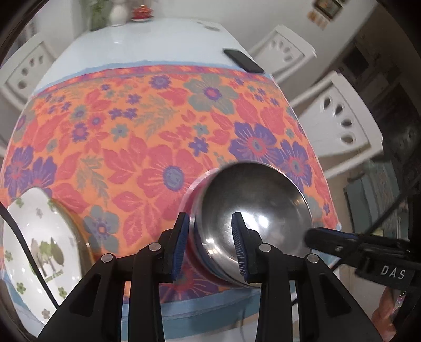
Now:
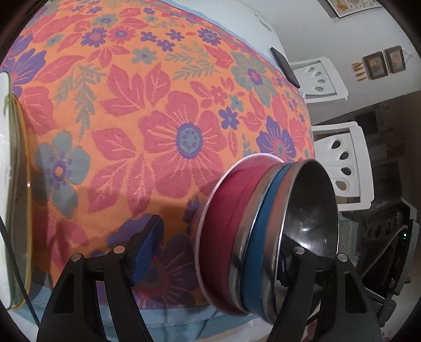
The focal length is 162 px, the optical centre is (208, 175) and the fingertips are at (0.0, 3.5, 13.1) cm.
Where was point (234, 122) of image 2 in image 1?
[203, 146]
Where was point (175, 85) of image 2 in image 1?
[149, 143]
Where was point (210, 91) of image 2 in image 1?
[176, 132]
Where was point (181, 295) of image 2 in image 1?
[206, 285]
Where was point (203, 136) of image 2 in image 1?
[182, 170]
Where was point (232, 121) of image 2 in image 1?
[202, 146]
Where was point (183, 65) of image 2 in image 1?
[148, 123]
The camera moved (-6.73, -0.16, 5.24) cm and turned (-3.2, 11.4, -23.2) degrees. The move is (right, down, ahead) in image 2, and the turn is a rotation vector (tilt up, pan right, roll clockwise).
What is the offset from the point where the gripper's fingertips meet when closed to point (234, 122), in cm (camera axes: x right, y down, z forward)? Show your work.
In image 1: (203, 146)
Lens distortion: small
With the camera's turn undone = (203, 146) rotated by (3.2, -11.4, 23.2) degrees = (185, 130)
Shift in x = 185 - 234 = -49 px
Pixels from centre = 185 - 208 = -23 px
Depth = (focal length · move right - pixels from centre · move ahead) / shift = (162 · (-6.73) - (-23) · 5.24) / (-49) = (-1090.26 - (-120.52)) / (-49) = -969.74 / (-49) = 19.8 cm
Right of the camera ≈ 3.2 cm
Down from the camera ≈ -6.8 cm
Offset = (right, down, depth) - fingertips = (3.2, -6.8, 19.8) - (0.0, 3.5, 13.1) = (3.2, -10.3, 6.7) cm
Between the fingers? no
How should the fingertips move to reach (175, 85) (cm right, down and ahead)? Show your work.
In image 1: (149, 143)
Lens distortion: significant, but it mostly cancels in the depth
With the camera's turn undone = (149, 143) rotated by (3.2, -11.4, 23.2) degrees = (131, 100)
Shift in x = 131 - 175 = -44 px
Pixels from centre = 131 - 208 = -77 px
Depth = (focal length · move right - pixels from centre · move ahead) / shift = (162 · (-6.73) - (-77) · 5.24) / (-44) = (-1090.26 - (-403.48)) / (-44) = -686.78 / (-44) = 15.6 cm
Right of the camera ≈ -3.6 cm
Down from the camera ≈ -9.9 cm
Offset = (right, down, depth) - fingertips = (-3.6, -9.9, 15.6) - (0.0, 3.5, 13.1) = (-3.6, -13.4, 2.5) cm
Between the fingers? no
